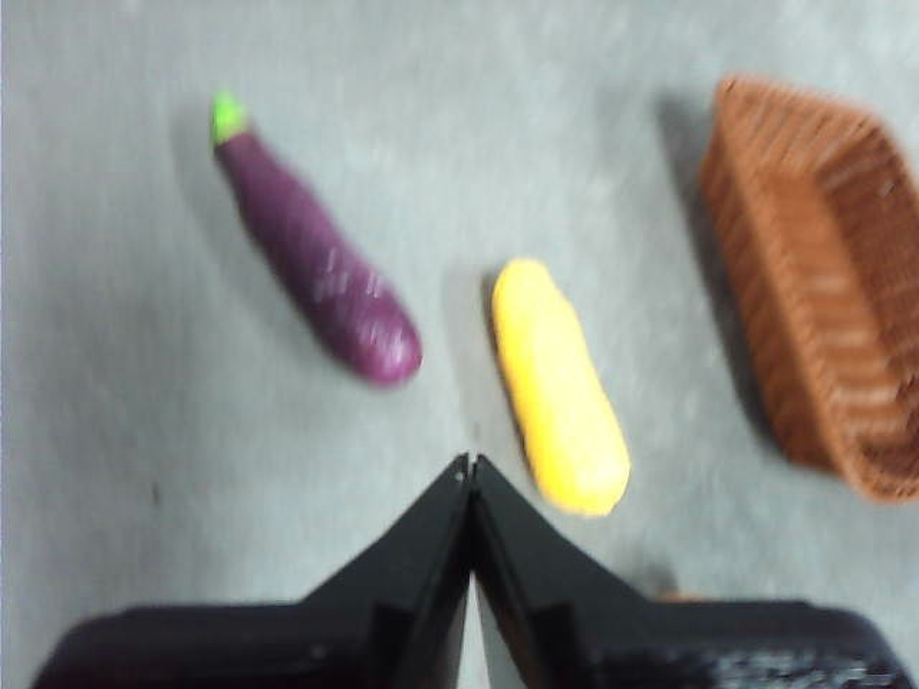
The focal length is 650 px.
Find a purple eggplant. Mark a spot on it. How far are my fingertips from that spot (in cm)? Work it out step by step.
Where the fingertips would meet: at (470, 477), depth: about 13.3 cm
Purple eggplant: at (346, 300), depth: about 28.8 cm
Forward = object depth - fingertip depth = 28.8 - 13.3 = 15.5 cm
Right of the fingertips: about -5.5 cm
Down from the fingertips: about -4.7 cm
Straight-line distance = sqrt(forward^2 + right^2 + down^2) = sqrt(15.5^2 + (-5.5)^2 + (-4.7)^2) = 17.1 cm
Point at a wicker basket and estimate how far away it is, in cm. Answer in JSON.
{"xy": [809, 190], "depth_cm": 52.3}
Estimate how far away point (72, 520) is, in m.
0.244
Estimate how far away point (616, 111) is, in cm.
47.2
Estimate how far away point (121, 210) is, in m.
0.295
